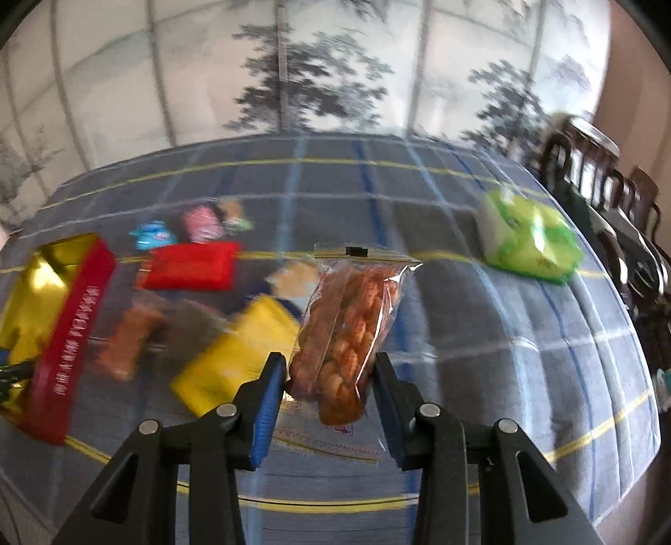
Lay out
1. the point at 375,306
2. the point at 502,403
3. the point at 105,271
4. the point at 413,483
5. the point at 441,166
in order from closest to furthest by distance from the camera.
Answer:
the point at 375,306 → the point at 413,483 → the point at 502,403 → the point at 105,271 → the point at 441,166

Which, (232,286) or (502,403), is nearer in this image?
(502,403)

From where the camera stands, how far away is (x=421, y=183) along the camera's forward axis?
1.235ft

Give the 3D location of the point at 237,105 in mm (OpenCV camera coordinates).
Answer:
(-351, -618, 802)

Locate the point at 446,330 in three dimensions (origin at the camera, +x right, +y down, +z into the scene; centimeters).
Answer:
(9.4, 4.7, 21.0)

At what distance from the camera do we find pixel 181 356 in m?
0.155

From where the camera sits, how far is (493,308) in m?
0.216

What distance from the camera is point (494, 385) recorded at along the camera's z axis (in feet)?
0.551

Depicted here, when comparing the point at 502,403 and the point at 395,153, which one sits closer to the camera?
the point at 502,403

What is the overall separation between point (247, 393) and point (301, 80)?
97.7cm

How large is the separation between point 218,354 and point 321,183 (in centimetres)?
27.4

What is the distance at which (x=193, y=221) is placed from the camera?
0.861 feet

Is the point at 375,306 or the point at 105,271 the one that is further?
the point at 105,271

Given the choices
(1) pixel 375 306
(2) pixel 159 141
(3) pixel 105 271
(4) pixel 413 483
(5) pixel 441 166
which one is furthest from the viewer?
(2) pixel 159 141

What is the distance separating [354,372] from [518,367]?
167mm

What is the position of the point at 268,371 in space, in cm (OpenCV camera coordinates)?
(-2.6, 3.8, 9.7)

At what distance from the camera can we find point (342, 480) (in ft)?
0.447

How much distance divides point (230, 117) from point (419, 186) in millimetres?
835

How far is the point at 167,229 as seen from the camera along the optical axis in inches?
11.39

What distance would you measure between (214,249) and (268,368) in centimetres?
18.8

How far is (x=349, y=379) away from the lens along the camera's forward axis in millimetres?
97

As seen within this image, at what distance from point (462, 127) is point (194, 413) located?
4.038 feet

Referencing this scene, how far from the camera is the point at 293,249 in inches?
10.65
